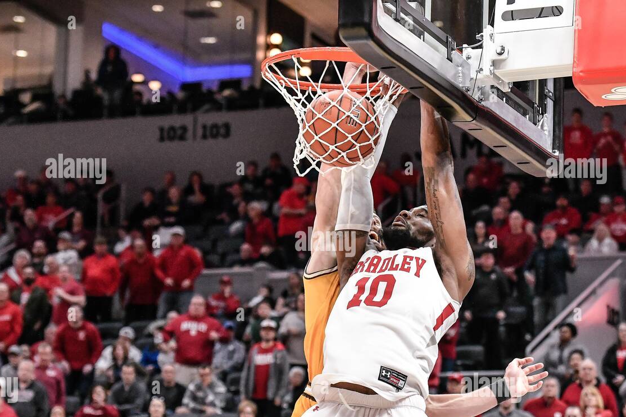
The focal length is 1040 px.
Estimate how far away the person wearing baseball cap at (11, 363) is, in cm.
1112.5
